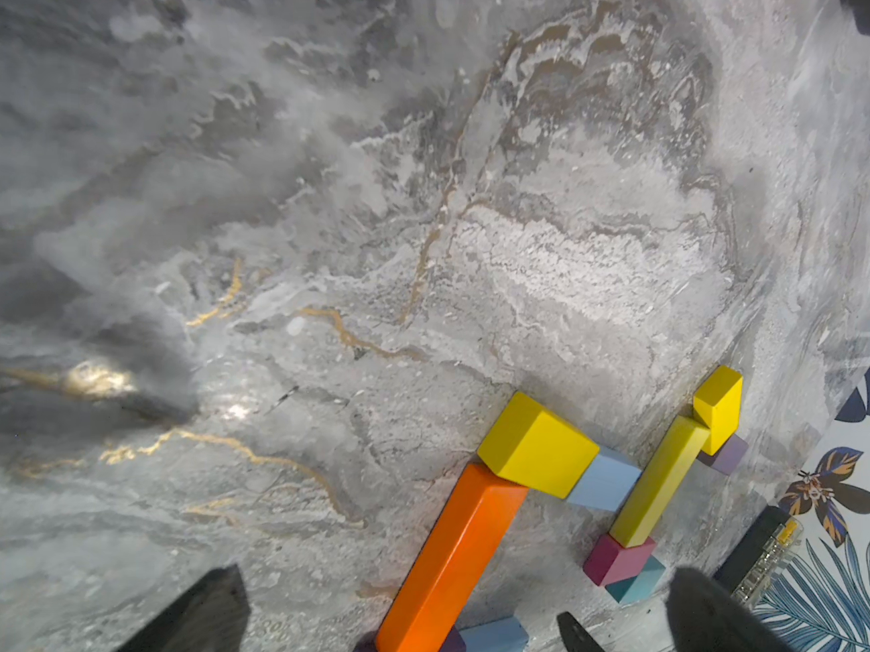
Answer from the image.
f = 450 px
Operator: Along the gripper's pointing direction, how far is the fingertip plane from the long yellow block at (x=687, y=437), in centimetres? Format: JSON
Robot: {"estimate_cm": 17}
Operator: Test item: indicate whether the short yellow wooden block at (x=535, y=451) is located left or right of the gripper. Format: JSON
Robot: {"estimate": "right"}
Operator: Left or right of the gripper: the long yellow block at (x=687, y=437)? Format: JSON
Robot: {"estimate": "right"}
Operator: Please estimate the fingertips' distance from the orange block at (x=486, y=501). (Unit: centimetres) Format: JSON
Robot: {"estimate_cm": 8}
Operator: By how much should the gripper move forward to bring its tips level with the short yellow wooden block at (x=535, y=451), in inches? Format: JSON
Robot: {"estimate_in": 3}
